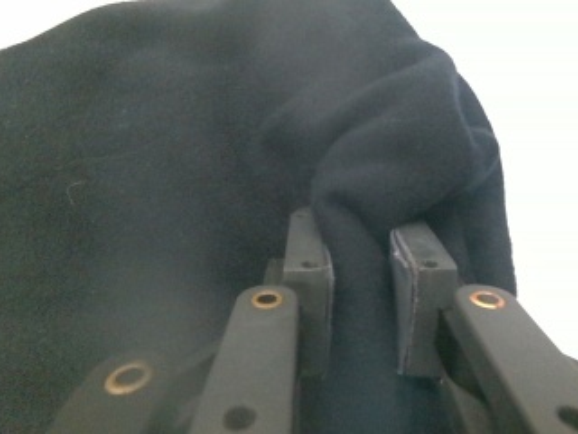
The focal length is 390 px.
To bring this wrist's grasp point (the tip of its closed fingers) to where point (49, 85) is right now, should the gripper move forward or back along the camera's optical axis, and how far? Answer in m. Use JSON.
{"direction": "forward", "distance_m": 0.026}

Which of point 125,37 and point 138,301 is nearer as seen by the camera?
point 138,301

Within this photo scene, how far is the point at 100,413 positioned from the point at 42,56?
13.5 cm

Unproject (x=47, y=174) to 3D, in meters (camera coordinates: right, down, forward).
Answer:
(-0.077, -0.014, 0.130)

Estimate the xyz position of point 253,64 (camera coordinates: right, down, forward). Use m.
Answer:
(-0.011, -0.051, 0.131)

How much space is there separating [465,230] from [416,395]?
41mm

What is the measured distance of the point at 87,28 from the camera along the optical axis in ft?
0.476

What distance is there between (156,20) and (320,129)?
8.5cm

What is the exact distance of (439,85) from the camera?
90mm

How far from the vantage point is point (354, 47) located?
108 millimetres

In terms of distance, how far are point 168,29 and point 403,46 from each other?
0.088m

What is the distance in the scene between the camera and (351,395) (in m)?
0.082

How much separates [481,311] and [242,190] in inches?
3.13

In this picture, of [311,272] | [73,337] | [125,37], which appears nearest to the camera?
[311,272]

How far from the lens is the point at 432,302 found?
0.239ft

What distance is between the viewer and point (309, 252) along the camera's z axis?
0.272 ft

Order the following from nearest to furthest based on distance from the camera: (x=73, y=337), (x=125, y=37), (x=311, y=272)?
1. (x=311, y=272)
2. (x=73, y=337)
3. (x=125, y=37)

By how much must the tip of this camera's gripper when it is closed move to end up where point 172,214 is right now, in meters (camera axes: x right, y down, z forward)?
(-0.053, -0.007, 0.012)

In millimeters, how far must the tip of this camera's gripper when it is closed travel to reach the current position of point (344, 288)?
29

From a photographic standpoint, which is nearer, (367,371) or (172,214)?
(367,371)

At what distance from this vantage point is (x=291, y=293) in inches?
2.82

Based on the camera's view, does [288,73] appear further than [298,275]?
Yes

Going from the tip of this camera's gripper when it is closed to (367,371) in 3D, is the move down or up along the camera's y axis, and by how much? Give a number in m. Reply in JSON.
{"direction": "down", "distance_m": 0.026}

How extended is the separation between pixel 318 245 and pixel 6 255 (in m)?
0.098

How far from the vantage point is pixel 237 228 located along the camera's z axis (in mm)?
120

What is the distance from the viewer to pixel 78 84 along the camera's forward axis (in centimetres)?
13.8

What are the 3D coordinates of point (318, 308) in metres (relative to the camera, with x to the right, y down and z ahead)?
(0.006, 0.018, 0.077)
